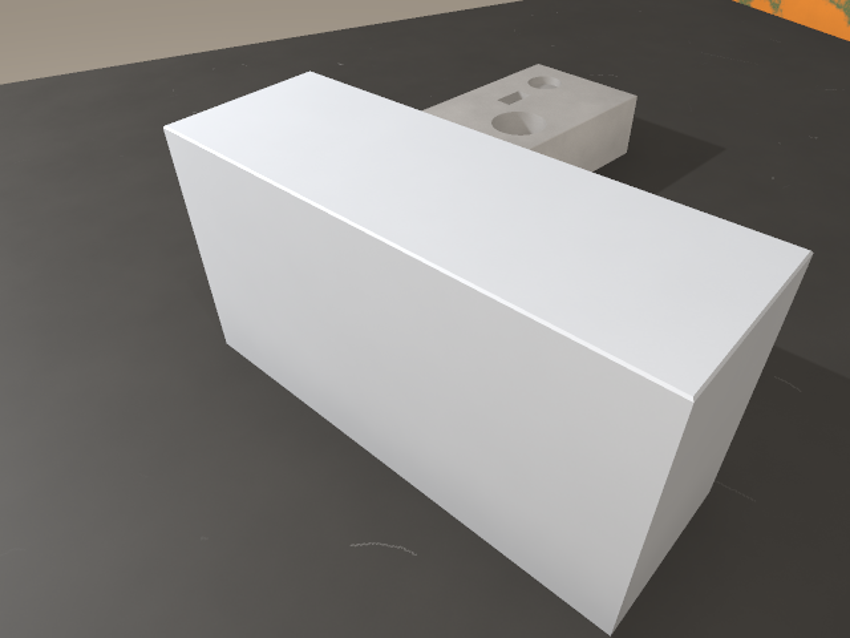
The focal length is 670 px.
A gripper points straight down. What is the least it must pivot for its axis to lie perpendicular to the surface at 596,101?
0 deg
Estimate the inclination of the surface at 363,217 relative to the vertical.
90 deg
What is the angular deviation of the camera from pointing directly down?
49 deg
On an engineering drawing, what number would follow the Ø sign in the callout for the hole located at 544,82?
25 millimetres
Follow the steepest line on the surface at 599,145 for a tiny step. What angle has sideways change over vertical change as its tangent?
0 deg
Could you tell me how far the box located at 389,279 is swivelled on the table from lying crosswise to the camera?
42 deg
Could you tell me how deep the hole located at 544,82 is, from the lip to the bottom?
6 millimetres
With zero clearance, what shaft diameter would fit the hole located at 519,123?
36 millimetres
